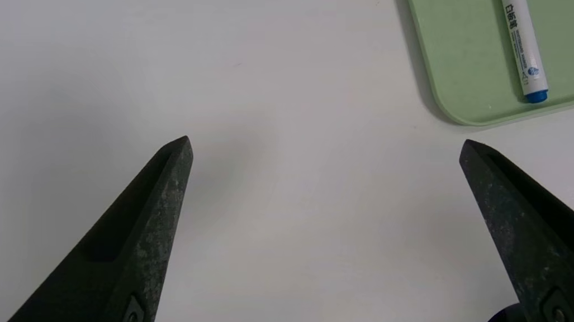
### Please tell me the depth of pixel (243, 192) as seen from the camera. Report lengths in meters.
Somewhere near 0.287 meters.

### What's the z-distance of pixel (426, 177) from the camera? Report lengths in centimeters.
Its depth is about 28.2 centimeters.

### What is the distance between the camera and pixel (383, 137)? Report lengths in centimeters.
Roughly 28.5 centimeters from the viewpoint.

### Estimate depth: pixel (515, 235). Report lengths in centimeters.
About 8.8 centimeters from the camera.

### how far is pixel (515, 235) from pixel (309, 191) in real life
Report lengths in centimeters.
Approximately 20.1 centimeters.

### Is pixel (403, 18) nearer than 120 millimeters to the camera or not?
no

